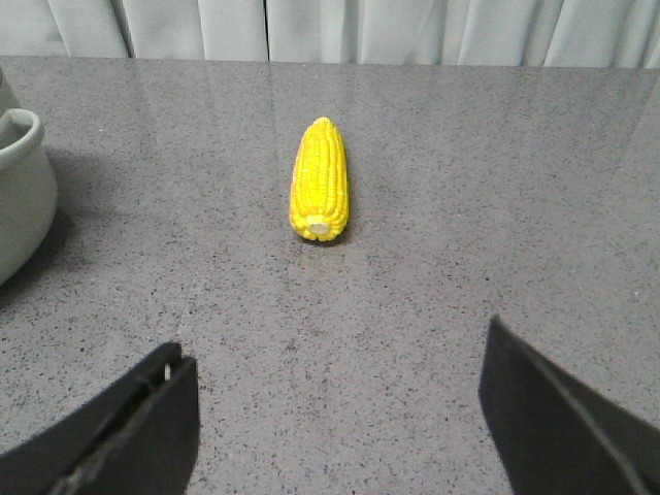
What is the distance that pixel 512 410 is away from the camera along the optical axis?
99 millimetres

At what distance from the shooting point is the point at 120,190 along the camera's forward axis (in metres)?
0.497

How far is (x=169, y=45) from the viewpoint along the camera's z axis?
0.715m

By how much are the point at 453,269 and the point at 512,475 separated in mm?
327

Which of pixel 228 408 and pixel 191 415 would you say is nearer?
pixel 191 415

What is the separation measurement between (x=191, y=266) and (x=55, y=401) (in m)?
0.137

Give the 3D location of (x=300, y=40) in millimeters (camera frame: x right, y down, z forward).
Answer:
(-36, -269, 705)

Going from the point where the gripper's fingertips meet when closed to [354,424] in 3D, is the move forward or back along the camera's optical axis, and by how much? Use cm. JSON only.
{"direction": "forward", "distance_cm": 20.3}

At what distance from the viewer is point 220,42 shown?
2.322 ft

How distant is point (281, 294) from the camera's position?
39.9 centimetres

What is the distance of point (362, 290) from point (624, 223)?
25.7 centimetres

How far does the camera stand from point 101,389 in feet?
1.104

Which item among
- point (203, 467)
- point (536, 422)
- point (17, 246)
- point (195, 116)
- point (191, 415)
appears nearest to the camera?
point (536, 422)

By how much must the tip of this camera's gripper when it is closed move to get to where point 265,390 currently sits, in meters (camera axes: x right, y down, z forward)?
(-0.043, 0.070, 0.220)

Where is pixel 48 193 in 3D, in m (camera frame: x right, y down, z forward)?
(-0.226, -0.034, 0.417)

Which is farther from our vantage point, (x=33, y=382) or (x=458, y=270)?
(x=458, y=270)

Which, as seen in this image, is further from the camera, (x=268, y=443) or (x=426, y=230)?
(x=426, y=230)

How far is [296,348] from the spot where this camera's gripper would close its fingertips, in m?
0.251

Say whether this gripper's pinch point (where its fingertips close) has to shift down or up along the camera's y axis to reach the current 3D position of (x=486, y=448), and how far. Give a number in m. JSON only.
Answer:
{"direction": "down", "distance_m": 0.097}

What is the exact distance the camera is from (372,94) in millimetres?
654

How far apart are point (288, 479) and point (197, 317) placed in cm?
13.9

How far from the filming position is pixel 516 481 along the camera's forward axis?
9.9cm

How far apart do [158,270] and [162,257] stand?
15 mm

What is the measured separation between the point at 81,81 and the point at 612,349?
668 mm

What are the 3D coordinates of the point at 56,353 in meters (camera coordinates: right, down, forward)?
(-0.188, 0.082, 0.357)

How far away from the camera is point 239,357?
35.5 cm

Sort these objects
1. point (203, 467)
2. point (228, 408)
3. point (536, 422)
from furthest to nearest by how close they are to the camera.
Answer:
point (228, 408) > point (203, 467) > point (536, 422)
